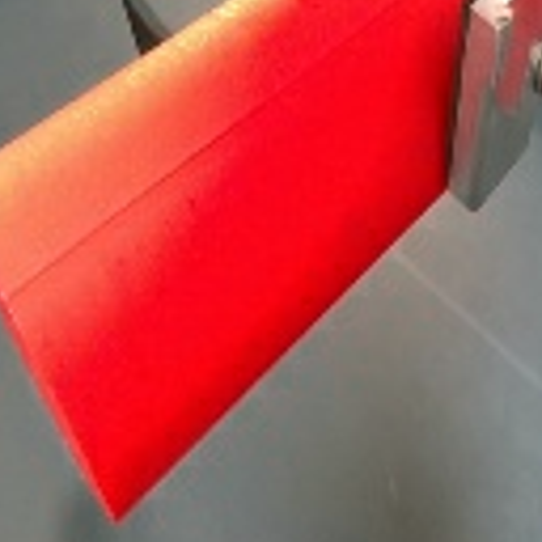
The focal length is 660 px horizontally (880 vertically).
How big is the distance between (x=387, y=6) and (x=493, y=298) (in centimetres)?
23.1

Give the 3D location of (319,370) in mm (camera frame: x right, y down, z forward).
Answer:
(25, 37, 333)

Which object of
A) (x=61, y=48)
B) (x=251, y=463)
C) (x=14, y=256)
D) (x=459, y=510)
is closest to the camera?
(x=14, y=256)

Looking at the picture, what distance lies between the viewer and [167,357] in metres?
0.111

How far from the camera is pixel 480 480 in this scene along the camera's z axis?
29.6 cm

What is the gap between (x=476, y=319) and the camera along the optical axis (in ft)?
1.081

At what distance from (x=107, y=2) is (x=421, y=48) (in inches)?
15.67

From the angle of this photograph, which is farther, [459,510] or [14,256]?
[459,510]

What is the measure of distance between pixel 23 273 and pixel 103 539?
0.234 m

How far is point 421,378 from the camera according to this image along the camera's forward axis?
322 millimetres

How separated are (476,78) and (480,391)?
217 millimetres

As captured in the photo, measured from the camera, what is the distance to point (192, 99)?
0.383 ft

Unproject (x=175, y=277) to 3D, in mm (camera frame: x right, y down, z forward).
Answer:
(-15, 1, 110)

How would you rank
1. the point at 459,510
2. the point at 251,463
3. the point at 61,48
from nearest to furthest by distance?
1. the point at 459,510
2. the point at 251,463
3. the point at 61,48

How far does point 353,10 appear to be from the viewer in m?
0.126

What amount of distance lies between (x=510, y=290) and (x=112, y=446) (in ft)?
0.882

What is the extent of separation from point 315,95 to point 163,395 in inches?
1.86

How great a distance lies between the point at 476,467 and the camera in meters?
0.299

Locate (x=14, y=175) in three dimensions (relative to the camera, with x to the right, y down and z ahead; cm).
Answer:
(-4.1, -1.2, 11.3)

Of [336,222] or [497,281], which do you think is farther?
[497,281]

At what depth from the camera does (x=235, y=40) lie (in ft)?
0.404

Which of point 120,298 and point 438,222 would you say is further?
point 438,222

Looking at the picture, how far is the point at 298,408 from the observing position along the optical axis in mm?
327
